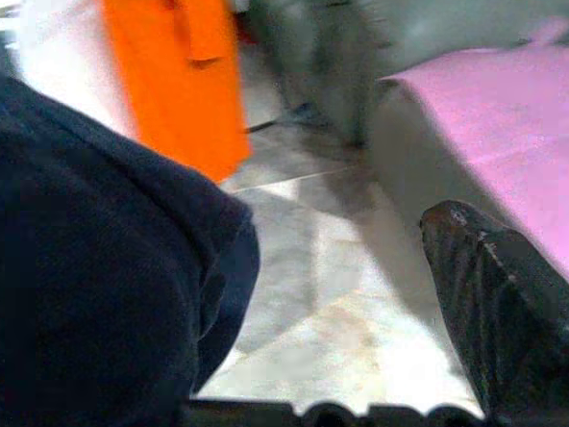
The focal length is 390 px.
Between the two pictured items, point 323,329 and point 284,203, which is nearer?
point 323,329

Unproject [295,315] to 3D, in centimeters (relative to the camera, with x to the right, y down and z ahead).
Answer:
(2.4, 22.7, 87.2)

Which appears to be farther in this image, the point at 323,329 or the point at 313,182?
the point at 313,182

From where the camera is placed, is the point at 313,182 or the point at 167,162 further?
the point at 313,182

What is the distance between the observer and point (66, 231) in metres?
0.075

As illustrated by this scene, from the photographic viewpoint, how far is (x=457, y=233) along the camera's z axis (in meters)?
0.083

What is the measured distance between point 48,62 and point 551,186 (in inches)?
30.75

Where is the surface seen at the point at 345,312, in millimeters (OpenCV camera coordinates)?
(134, 217, 867)

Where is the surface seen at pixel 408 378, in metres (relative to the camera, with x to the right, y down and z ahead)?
(0.243, 0.322, 0.769)

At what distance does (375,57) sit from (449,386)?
665 mm

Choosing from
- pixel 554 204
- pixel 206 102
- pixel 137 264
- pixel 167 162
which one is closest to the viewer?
pixel 137 264

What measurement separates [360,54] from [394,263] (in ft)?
1.591

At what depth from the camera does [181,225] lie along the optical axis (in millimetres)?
97

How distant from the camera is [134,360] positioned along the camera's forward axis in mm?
69

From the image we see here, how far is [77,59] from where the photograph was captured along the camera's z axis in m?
0.632

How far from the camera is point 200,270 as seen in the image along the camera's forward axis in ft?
0.313

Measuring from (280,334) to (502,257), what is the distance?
2.689 ft

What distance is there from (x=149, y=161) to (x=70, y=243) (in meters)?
0.033

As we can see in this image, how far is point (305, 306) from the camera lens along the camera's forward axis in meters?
0.883

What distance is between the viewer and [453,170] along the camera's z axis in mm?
617

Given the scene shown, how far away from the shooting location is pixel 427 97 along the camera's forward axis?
66.1 cm

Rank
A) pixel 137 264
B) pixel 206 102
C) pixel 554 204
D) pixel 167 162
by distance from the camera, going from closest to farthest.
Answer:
pixel 137 264 < pixel 167 162 < pixel 554 204 < pixel 206 102

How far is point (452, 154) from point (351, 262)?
1.327 ft
